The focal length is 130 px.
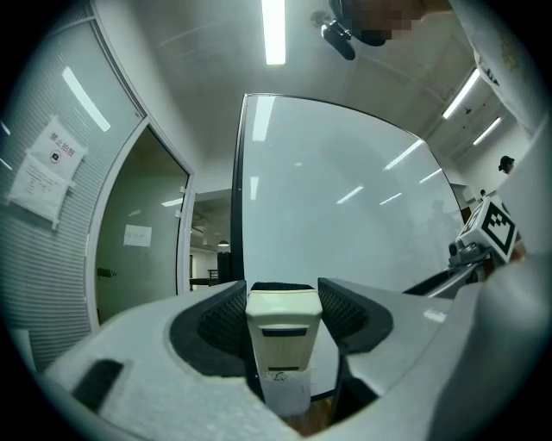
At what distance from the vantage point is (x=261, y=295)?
0.077 metres

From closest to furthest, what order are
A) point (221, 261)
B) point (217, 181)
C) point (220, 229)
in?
point (221, 261) → point (217, 181) → point (220, 229)

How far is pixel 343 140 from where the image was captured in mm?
327

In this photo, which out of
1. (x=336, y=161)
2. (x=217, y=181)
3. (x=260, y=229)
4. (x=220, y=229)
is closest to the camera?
(x=260, y=229)

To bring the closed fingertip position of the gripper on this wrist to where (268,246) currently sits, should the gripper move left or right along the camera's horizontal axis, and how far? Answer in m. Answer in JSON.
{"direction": "left", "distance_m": 0.023}

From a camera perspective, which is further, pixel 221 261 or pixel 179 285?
pixel 179 285

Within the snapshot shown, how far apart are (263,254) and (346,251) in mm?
151

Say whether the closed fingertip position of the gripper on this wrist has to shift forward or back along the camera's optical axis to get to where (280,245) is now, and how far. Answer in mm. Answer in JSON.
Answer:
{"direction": "forward", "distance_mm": 103}

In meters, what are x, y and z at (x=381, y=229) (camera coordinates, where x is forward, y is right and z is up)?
(0.245, 0.231, -0.023)

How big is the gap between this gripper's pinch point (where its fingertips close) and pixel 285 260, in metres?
0.097

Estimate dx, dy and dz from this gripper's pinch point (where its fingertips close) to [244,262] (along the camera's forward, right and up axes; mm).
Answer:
(88, -61, -15)

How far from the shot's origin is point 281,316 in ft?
0.213

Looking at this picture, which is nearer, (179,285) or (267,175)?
(267,175)

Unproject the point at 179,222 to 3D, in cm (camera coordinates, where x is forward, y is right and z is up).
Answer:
(132.1, -115.3, -4.0)

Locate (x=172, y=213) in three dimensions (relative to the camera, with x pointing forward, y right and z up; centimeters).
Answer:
(123.0, -117.7, 6.9)

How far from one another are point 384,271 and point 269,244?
243 mm

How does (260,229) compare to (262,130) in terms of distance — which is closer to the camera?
(260,229)

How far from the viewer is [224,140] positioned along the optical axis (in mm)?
1899

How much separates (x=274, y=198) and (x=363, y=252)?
0.203 metres

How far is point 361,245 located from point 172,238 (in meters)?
1.631

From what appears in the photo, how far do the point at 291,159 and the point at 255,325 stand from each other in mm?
293

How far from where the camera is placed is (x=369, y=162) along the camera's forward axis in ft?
1.020

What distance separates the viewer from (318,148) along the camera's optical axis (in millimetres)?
300

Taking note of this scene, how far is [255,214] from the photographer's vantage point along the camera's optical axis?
0.226 metres

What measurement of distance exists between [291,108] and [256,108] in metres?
0.114

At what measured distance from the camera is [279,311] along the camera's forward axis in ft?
0.218

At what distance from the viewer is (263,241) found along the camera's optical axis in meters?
0.212
